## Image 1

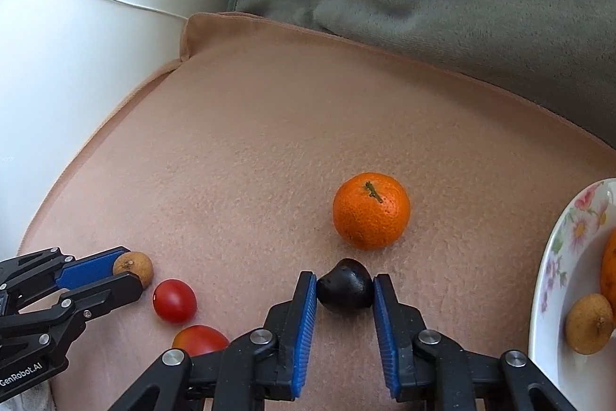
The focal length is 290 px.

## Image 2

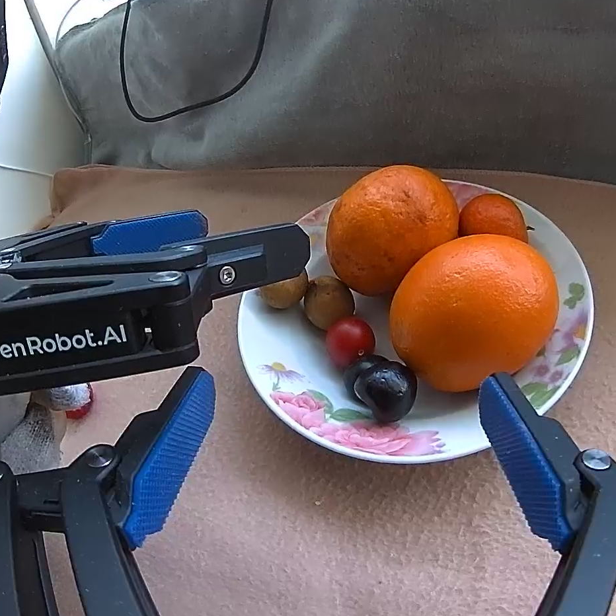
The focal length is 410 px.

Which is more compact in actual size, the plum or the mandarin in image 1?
The plum

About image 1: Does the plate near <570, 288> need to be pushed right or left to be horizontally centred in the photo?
Left

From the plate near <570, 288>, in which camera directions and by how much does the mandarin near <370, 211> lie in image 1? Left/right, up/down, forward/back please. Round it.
Left by 4 inches, then up by 1 inch, then forward by 1 inch

